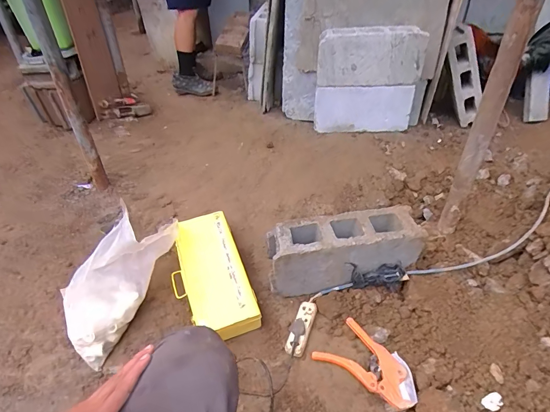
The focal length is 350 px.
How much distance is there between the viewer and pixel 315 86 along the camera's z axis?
1592 mm

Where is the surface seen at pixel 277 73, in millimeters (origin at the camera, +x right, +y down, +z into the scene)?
(13, -644, 1734)

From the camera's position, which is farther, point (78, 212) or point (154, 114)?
point (154, 114)

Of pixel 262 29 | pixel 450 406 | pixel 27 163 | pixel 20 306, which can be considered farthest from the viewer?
pixel 262 29

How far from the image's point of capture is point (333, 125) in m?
1.577

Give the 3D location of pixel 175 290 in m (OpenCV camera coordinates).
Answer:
(-0.275, 0.234, 0.947)

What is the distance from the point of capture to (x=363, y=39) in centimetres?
135.0

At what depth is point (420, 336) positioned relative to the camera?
0.822 metres

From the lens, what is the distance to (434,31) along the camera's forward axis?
4.631 feet

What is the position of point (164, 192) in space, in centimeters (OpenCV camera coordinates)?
(-40.3, -4.9, 127.3)

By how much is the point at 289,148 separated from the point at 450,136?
0.732 metres

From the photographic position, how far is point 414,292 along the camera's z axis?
2.950ft

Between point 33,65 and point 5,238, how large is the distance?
75.4cm

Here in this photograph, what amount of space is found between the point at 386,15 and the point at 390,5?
0.112 feet

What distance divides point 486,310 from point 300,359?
18.26 inches

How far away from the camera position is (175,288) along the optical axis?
37.10 inches

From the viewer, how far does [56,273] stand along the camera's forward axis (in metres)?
1.068

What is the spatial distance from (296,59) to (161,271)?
3.650 feet

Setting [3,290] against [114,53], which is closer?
[3,290]

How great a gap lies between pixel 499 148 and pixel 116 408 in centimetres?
158.7

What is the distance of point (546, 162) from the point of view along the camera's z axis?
1.329 meters

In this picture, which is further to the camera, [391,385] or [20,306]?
[20,306]

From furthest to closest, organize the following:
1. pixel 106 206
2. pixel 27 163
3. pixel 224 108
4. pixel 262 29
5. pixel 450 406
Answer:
pixel 224 108 → pixel 262 29 → pixel 27 163 → pixel 106 206 → pixel 450 406
